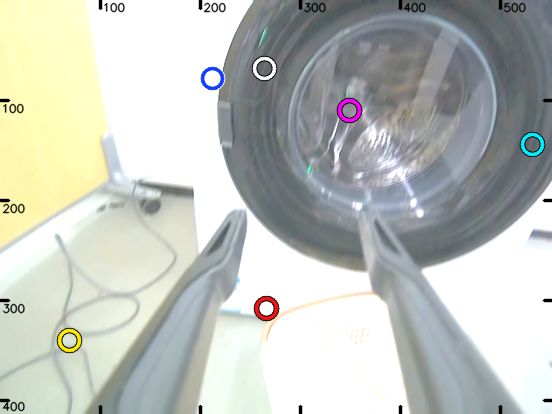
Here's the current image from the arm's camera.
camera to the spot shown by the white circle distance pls I'd say 36.9 centimeters.
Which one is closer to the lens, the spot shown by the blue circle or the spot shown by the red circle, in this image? The spot shown by the blue circle is in front.
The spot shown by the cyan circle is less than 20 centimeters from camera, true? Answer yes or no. no
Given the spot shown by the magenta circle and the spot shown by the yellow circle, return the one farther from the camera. The spot shown by the yellow circle is farther.
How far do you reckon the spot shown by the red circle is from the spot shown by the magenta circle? The distance is about 45.4 centimeters.
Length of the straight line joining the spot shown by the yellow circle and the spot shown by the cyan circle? ~92.7 centimeters
